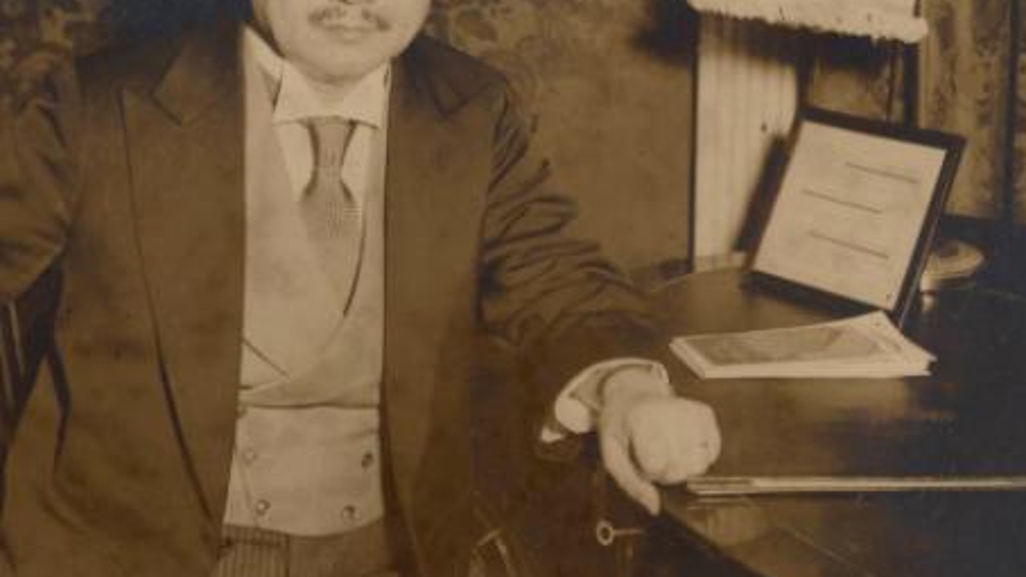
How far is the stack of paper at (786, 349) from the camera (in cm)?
151.2
